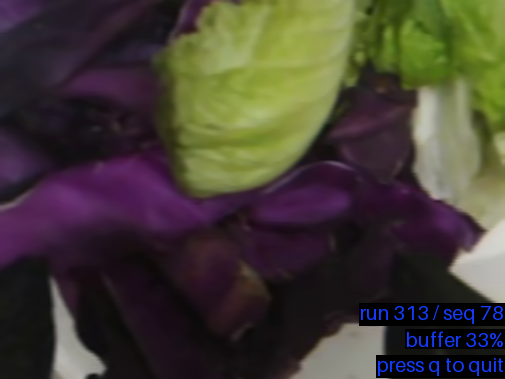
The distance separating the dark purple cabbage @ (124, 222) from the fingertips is 24 mm.
